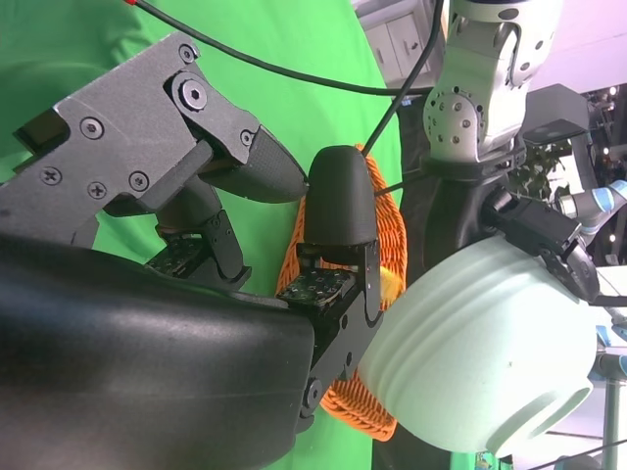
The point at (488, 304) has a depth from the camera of 24.6 centimeters.
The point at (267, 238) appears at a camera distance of 39.5 centimeters.
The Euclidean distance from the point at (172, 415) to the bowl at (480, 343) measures 22.1 centimeters.
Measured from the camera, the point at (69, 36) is 24.1 centimeters away.
